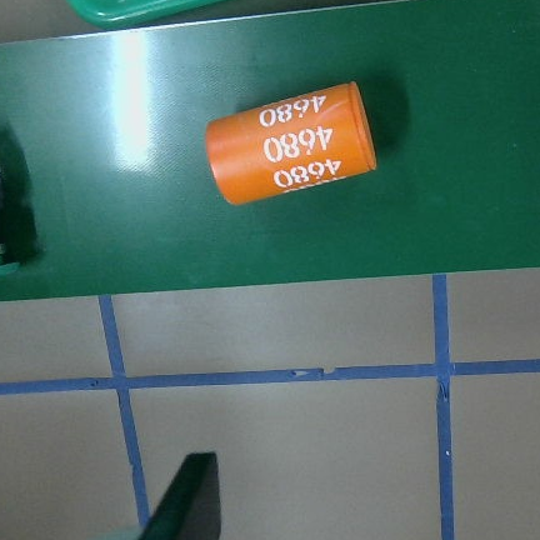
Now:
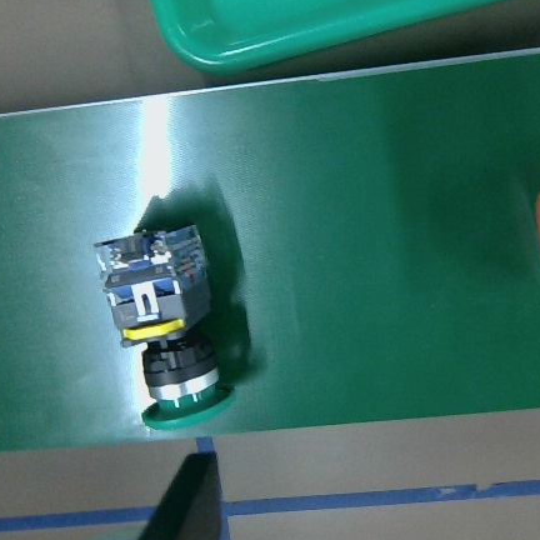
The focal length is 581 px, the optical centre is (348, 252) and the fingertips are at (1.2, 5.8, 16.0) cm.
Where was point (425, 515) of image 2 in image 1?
[284, 393]
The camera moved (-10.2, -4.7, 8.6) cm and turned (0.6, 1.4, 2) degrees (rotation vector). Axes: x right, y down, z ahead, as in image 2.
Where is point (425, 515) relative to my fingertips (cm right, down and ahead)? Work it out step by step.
Same point in image 1: (284, 393)
Lens distortion: small
Corrected for the turn = (284, 393) rotated by (-0.6, -1.4, -2) degrees = (275, 402)
Parallax in x = 275 - 425 = -150 px
Pixels from centre = 275 - 348 = -73 px
Depth = (focal length * move right - pixels from centre * move ahead) / parallax = (581 * (-10.2) - (-73) * 8.6) / (-150) = (-5926.2 - (-627.8)) / (-150) = -5298.4 / (-150) = 35.3 cm
Right of the camera = (x - centre x) * depth / focal length = (425 - 348) * 35.3 / 581 = 4.7 cm
Down from the camera = (y - centre y) * depth / focal length = (515 - 252) * 35.3 / 581 = 16.0 cm
Offset = (right, down, depth) - fingertips = (4.7, 16.0, 35.3) - (1.2, 5.8, 16.0) = (3.5, 10.2, 19.3) cm
Would closing now pinch that exact spot? no
